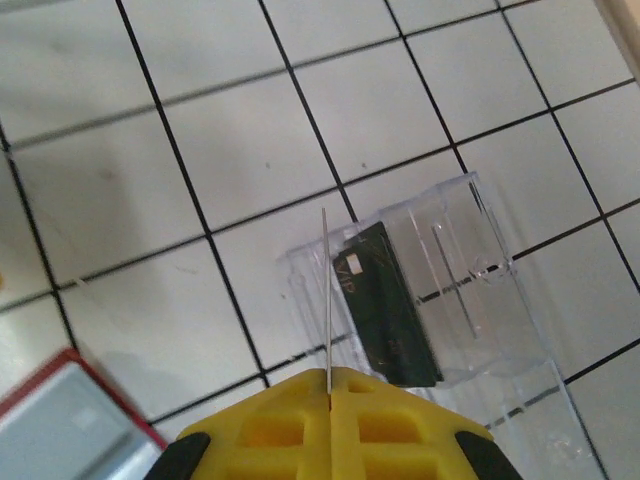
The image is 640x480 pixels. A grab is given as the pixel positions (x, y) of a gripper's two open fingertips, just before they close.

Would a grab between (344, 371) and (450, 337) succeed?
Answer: Yes

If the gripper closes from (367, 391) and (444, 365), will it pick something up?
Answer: Yes

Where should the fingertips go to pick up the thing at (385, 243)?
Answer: [[345, 329], [418, 292]]

